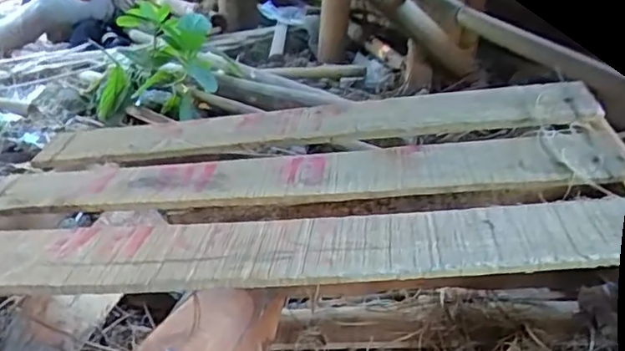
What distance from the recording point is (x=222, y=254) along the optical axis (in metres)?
0.440

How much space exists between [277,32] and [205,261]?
1.907 metres

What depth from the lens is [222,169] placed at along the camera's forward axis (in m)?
0.586

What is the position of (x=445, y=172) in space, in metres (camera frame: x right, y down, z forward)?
(0.119, -0.003, 0.523)

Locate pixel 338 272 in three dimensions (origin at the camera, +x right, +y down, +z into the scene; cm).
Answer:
(1.8, 6.5, 39.8)

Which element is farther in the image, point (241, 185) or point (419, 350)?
point (419, 350)

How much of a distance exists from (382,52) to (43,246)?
155.8cm

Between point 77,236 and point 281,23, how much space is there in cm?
180.0

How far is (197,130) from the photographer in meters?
0.674

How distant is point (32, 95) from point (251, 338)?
1.491 metres

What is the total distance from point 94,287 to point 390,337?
0.425m

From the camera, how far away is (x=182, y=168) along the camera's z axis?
599mm

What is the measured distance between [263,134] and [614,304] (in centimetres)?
45.5

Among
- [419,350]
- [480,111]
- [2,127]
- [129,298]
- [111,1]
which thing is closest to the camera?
[480,111]

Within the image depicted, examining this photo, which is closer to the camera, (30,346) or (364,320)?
(30,346)

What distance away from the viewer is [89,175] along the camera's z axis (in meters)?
0.613

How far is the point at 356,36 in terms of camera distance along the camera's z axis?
2.165 metres

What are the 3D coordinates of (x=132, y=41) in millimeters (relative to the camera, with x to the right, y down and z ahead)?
(-664, -495, 2167)

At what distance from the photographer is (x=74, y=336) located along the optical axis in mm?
554

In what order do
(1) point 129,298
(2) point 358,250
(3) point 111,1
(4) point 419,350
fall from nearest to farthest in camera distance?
(2) point 358,250, (4) point 419,350, (1) point 129,298, (3) point 111,1

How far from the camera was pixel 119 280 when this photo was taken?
1.399 feet

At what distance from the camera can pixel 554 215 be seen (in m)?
0.425

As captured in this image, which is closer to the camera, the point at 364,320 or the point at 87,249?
the point at 87,249
